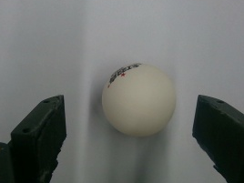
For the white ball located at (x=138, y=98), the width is 0.037m.
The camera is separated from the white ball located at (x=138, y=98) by 0.093m.
